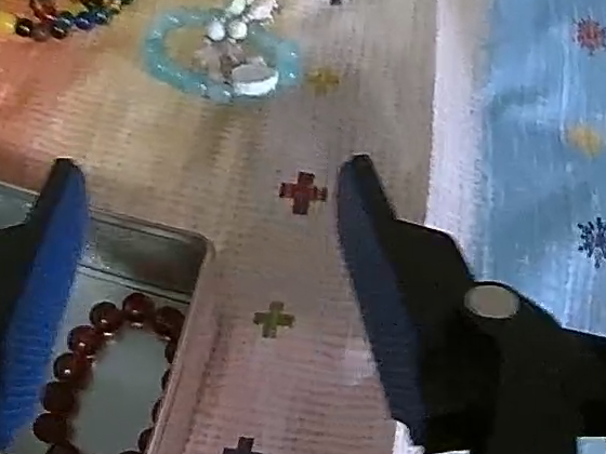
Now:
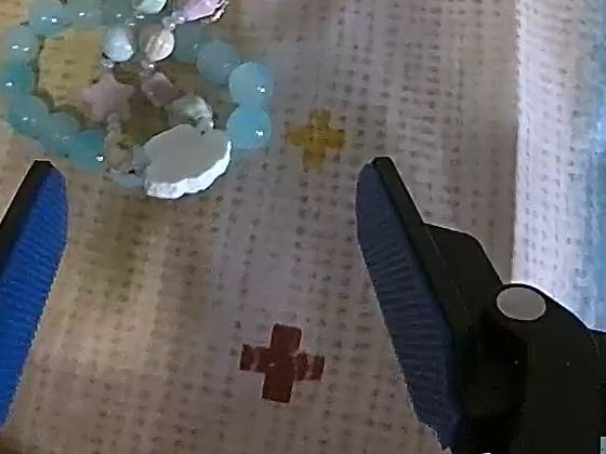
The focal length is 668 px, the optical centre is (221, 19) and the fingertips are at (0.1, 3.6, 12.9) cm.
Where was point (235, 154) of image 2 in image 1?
[278, 87]
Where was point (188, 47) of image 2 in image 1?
[254, 33]
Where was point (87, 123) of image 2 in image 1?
[195, 70]
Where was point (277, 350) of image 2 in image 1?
[301, 185]
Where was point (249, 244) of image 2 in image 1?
[285, 131]
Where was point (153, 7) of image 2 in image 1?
[236, 10]
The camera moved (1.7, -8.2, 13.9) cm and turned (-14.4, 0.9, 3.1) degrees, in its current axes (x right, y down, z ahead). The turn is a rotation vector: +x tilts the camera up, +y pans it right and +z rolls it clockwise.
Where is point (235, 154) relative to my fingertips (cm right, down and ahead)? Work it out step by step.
In image 1: (278, 87)
Lens distortion: small
With the camera's turn undone = (278, 87) rotated by (14.4, -0.9, -3.1) degrees = (267, -85)
Parallax in y = -85 − 154 = -239 px
Pixels from centre = -85 − 19 = -104 px
Depth = (focal length × move down − pixels from centre × move ahead) / parallax = (668 × (-8.2) − (-104) × 13.9) / (-239) = (-5477.6 − (-1445.6)) / (-239) = -4032 / (-239) = 16.9 cm
Right of the camera = (x − centre x) × depth / focal length = (235 − 221) × 16.9 / 668 = 0.4 cm
Down from the camera = (y − centre y) × depth / focal length = (154 − 19) × 16.9 / 668 = 3.4 cm
Offset = (right, down, depth) − fingertips = (0.4, 3.4, 16.9) − (0.1, 3.6, 12.9) = (0.3, -0.2, 4.0) cm
Is that point where the fingertips would close? no
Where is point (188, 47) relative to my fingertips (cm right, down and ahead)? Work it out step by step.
In image 1: (254, 33)
Lens distortion: small
With the camera's turn undone = (254, 33) rotated by (14.4, -0.9, -3.1) degrees = (240, -139)
Parallax in y = -139 − 47 = -186 px
Pixels from centre = -139 − 19 = -158 px
Depth = (focal length × move down − pixels from centre × move ahead) / parallax = (668 × (-8.2) − (-158) × 13.9) / (-186) = (-5477.6 − (-2196.2)) / (-186) = -3281.4 / (-186) = 17.6 cm
Right of the camera = (x − centre x) × depth / focal length = (188 − 221) × 17.6 / 668 = -0.9 cm
Down from the camera = (y − centre y) × depth / focal length = (47 − 19) × 17.6 / 668 = 0.7 cm
Offset = (right, down, depth) − fingertips = (-0.9, 0.7, 17.6) − (0.1, 3.6, 12.9) = (-1.0, -2.9, 4.7) cm
Is that point where the fingertips would close? no
